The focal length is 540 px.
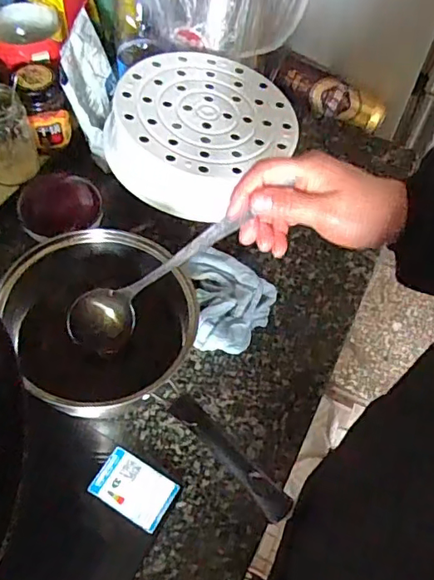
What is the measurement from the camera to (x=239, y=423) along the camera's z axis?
0.535m

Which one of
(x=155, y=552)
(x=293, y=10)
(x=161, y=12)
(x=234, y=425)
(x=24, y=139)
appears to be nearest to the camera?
(x=155, y=552)

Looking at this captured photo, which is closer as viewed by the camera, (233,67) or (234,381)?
(234,381)

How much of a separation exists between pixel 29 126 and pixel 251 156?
0.256 m

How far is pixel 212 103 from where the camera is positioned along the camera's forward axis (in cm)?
62.8

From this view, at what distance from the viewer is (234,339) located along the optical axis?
0.559m

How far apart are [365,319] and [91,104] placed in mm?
1122

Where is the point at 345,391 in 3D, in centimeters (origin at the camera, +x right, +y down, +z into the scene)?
(33.4, 26.5, 142.8)

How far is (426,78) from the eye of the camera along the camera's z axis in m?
0.790

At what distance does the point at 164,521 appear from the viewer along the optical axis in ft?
1.557

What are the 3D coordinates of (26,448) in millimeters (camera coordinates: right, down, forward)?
(-188, 157, 521)

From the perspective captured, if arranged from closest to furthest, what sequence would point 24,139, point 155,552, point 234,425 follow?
1. point 155,552
2. point 234,425
3. point 24,139

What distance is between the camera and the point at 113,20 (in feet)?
2.407

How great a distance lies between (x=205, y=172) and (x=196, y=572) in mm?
378

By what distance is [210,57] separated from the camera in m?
0.673

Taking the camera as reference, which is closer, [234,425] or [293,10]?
[234,425]

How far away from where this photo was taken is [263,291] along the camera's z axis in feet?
1.955

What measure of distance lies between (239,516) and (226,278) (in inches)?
9.76

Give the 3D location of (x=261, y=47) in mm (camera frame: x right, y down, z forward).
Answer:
(60, -330, 732)

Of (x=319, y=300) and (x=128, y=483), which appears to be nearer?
(x=128, y=483)

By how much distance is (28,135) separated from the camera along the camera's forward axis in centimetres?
59.3

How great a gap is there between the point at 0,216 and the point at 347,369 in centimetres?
107.4

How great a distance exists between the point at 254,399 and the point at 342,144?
1.353 feet
